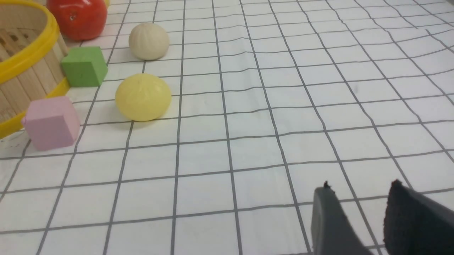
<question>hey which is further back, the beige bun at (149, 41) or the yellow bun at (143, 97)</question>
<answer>The beige bun</answer>
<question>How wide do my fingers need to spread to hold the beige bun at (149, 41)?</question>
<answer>About 5.2 cm</answer>
